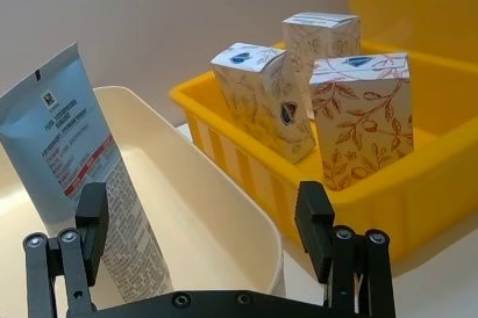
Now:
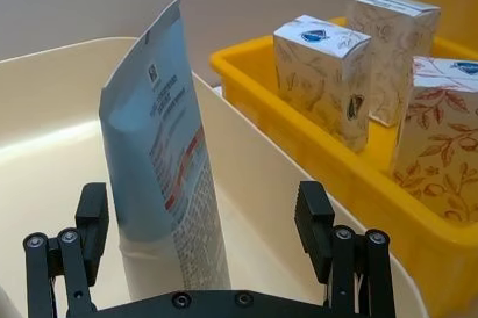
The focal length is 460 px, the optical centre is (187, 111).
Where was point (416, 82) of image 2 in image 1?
[312, 81]
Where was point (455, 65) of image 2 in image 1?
[346, 61]
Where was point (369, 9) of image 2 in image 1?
[298, 28]
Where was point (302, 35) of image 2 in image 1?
[231, 59]
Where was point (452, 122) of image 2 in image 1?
[350, 109]
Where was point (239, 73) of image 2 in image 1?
[191, 102]
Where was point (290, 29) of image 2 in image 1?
[223, 56]
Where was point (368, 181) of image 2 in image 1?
[274, 168]
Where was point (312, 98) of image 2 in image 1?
[251, 111]
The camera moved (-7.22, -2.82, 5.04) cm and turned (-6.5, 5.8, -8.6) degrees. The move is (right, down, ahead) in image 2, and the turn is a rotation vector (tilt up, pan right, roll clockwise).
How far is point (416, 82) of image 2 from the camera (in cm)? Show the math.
Same point in image 1: (312, 81)
Lens distortion: small
Corrected for the turn = (312, 81) rotated by (6.5, -5.8, 8.6) degrees = (271, 45)
Shift in x = 271 - 416 = -145 px
Pixels from centre = 271 - 187 = 84 px
Depth = (focal length · move right - pixels from centre · move ahead) / shift = (460 · (-7.22) - 84 · 5.04) / (-145) = (-3321.2 - 423.36) / (-145) = -3744.56 / (-145) = 25.8 cm
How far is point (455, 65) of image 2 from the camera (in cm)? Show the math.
Same point in image 1: (346, 61)
Lens distortion: small
Corrected for the turn = (346, 61) rotated by (6.5, -5.8, 8.6) degrees = (307, 31)
Shift in x = 307 - 455 = -148 px
Pixels from centre = 307 - 187 = 120 px
Depth = (focal length · move right - pixels from centre · move ahead) / shift = (460 · (-7.22) - 120 · 5.04) / (-148) = (-3321.2 - 604.8) / (-148) = -3926 / (-148) = 26.5 cm
